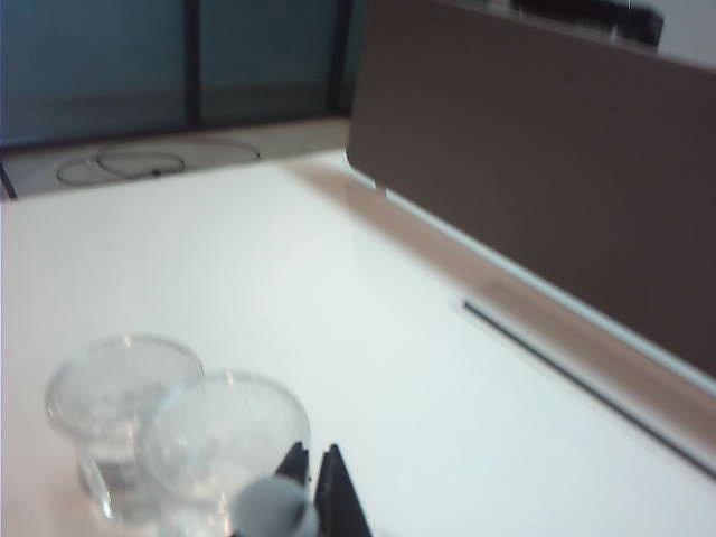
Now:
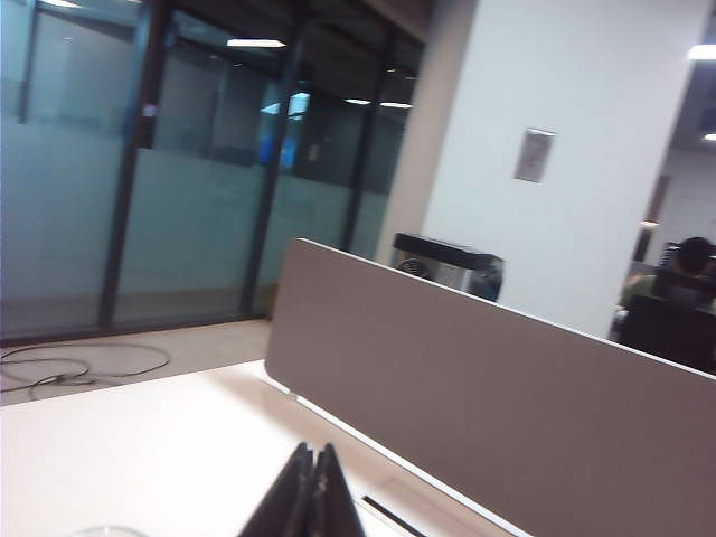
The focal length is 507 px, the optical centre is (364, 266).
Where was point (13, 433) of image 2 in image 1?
[73, 221]
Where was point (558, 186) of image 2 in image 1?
out of view
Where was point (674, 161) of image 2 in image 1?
out of view
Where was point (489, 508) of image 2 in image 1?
[618, 324]
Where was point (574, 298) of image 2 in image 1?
out of view
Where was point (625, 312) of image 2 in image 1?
out of view
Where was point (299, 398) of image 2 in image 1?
[389, 196]
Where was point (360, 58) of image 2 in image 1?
out of view
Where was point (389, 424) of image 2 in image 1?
[496, 223]
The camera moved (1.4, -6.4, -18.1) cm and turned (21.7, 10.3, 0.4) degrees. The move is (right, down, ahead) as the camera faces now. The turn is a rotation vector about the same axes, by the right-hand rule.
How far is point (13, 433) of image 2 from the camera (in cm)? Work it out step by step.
In image 1: (73, 221)
Lens distortion: small
Without the rotation = (73, 221) rotated by (-21.7, -10.3, -0.4) degrees = (-81, 428)
Disparity in x = -81 − 13 = -94 px
Pixels from centre = -81 − 364 = -445 px
Depth = (focal length × move right − pixels from centre × move ahead) ÷ disparity = (507 × 1.4 − (-445) × (-18.1)) ÷ (-94) = (709.8 − 8054.5) ÷ (-94) = -7344.7 ÷ (-94) = 78.1 cm
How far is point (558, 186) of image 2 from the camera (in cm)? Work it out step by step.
In image 1: out of view, so can't triangulate
Depth ≈ 198.7 cm
